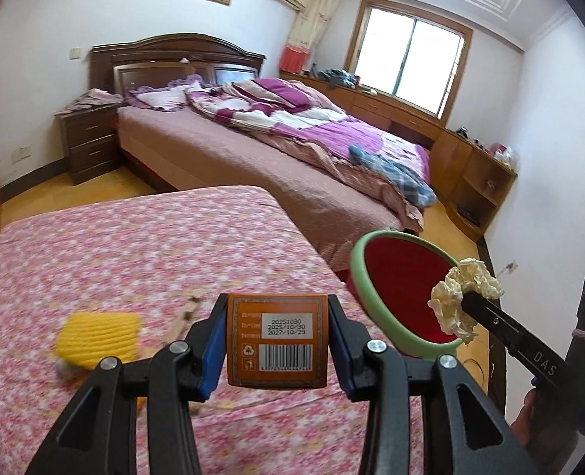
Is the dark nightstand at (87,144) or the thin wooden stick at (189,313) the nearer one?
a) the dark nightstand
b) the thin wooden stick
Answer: b)
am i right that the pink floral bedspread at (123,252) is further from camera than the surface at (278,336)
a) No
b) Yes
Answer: b)
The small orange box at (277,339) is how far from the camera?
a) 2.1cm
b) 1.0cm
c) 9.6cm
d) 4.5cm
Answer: c)
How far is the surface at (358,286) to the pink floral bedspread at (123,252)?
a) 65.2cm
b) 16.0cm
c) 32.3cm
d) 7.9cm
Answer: c)
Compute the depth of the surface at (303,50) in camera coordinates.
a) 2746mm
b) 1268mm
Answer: a)
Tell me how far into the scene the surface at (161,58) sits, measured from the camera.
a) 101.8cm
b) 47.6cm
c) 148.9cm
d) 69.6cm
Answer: c)
